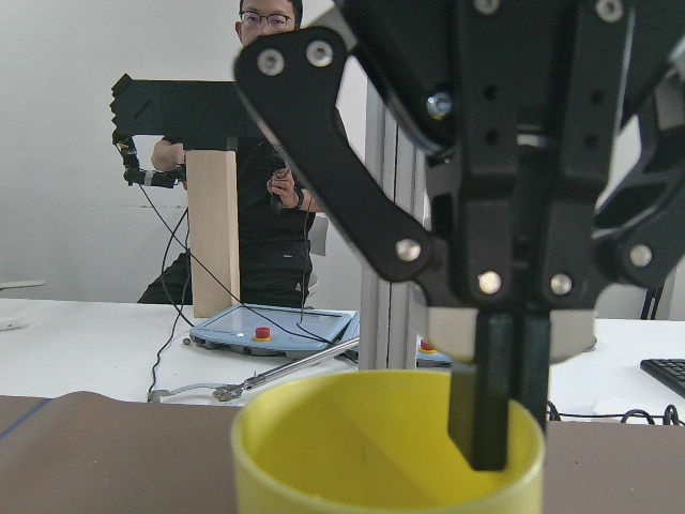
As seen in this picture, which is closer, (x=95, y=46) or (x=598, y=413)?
(x=598, y=413)

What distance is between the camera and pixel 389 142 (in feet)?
1.584

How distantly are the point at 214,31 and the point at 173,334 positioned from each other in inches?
67.52

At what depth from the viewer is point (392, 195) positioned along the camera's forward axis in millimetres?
494

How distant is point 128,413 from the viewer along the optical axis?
562mm

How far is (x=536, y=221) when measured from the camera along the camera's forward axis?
0.124m

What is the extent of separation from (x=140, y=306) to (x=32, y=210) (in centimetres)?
163.1

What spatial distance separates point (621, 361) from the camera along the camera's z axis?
98.2 centimetres

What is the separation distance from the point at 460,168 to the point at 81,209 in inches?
106.61

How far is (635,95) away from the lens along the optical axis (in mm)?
120

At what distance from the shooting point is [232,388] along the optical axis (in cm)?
80.7

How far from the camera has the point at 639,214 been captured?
0.437 feet

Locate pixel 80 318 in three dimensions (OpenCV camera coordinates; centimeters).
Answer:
(-62.1, 13.9, 117.9)

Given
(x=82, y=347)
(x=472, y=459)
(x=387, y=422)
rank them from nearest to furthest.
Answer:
(x=472, y=459) → (x=387, y=422) → (x=82, y=347)

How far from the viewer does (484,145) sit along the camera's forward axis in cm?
11.3

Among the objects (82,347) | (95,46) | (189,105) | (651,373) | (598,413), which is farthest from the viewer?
(95,46)

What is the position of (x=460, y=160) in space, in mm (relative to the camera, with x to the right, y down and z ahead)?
(27, -23, 115)

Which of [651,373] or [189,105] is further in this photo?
[189,105]

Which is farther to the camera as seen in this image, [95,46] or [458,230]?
[95,46]

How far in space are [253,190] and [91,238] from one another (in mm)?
1466

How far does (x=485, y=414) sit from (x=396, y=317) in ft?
1.274

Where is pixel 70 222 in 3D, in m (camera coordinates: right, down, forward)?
(-1.362, -0.188, 2.483)

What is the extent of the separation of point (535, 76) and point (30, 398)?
66.8 cm
